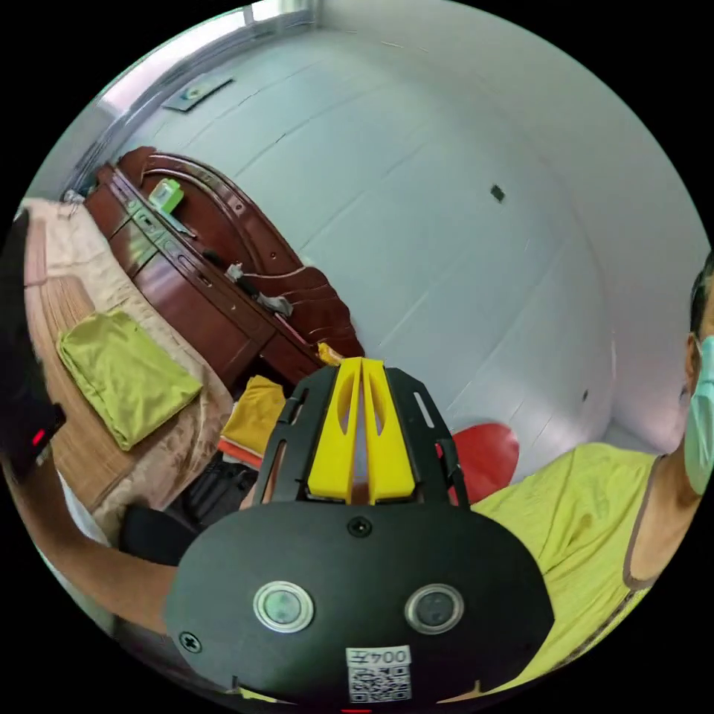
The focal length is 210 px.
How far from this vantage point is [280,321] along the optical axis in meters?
0.95

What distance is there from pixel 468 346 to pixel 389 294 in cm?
63.5

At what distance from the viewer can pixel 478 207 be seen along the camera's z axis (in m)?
1.06

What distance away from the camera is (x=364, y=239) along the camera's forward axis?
3.332ft

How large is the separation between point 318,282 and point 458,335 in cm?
90.1

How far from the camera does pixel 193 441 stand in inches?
20.84

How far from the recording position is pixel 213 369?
735 millimetres

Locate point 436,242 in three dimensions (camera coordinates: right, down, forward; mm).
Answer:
(450, -712, 1085)

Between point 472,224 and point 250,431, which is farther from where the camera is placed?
point 472,224

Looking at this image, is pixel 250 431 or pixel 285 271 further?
pixel 285 271

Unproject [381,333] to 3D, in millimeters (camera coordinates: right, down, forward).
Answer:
(114, -160, 1158)

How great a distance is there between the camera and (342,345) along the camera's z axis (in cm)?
108.2

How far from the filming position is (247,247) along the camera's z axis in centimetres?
86.3

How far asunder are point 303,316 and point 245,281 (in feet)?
1.11

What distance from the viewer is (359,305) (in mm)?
1096

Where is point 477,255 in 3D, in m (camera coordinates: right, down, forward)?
(0.759, -0.696, 1.138)

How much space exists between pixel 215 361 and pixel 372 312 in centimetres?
80.7

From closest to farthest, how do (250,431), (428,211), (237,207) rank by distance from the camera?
(250,431)
(237,207)
(428,211)

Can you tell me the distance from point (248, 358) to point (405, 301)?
33.91 inches

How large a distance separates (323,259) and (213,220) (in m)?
0.65

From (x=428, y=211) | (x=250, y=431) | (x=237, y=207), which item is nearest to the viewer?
(x=250, y=431)

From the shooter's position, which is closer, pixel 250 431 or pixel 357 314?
pixel 250 431

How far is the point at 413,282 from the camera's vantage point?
3.670 ft
